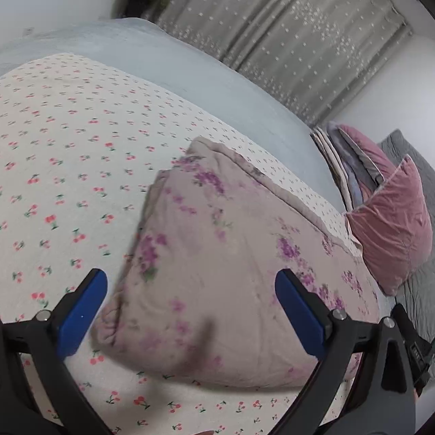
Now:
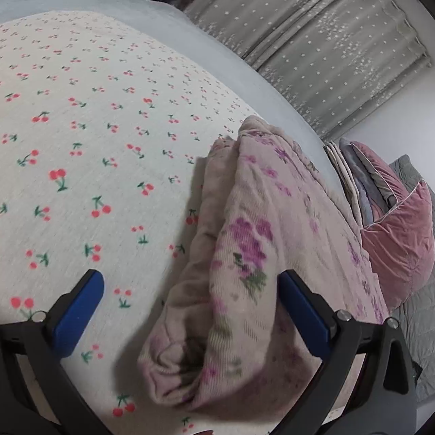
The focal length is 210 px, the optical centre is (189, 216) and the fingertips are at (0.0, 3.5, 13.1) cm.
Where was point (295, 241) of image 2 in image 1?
[194, 245]
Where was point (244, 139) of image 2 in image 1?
[172, 171]
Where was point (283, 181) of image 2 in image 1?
[189, 203]
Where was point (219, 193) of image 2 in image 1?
[151, 217]
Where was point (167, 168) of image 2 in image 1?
[124, 200]
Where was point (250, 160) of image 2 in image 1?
[166, 192]
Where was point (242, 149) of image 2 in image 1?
[166, 182]
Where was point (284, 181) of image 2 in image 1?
[191, 203]
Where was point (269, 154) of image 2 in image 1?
[184, 182]
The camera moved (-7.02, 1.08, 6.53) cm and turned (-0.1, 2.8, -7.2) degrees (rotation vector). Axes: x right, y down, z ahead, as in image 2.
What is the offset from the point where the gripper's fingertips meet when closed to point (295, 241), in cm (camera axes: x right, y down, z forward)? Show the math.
Match in image 1: (194, 245)
Lens distortion: too large to triangulate
Depth by eye ≈ 12.0 cm
Right of the camera ≈ 6.7 cm
Down from the camera ≈ 1.5 cm
Offset = (right, down, depth) - fingertips = (6.7, 1.5, 12.0) - (0.0, 3.5, 13.1) = (6.7, -2.0, -1.1) cm
Is that point where the fingertips would close? no
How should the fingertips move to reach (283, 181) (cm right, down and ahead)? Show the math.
Match in image 1: (189, 203)
Lens distortion: too large to triangulate
Depth by eye ≈ 14.7 cm
Right of the camera ≈ 7.2 cm
Down from the camera ≈ -2.7 cm
Offset = (right, down, depth) - fingertips = (7.2, -2.7, 14.7) - (0.0, 3.5, 13.1) = (7.2, -6.2, 1.6) cm
Is that point where the fingertips would close? no
